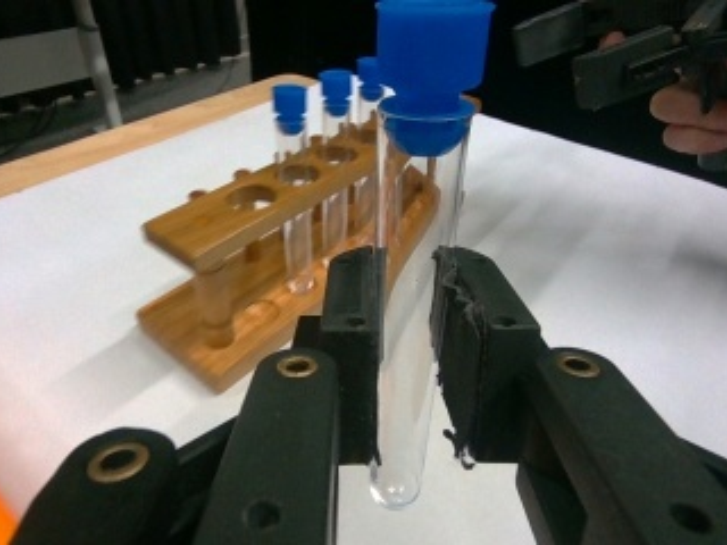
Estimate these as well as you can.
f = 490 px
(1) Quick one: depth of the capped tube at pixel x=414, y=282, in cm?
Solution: around 7.7 cm
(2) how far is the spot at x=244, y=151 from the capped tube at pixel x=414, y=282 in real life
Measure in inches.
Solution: around 16.0 in
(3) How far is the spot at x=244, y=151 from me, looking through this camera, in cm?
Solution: around 45.0 cm
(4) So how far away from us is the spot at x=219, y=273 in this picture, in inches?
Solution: around 8.7 in
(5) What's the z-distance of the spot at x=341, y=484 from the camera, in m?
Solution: around 0.210 m
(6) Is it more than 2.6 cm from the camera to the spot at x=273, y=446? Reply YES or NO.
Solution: YES
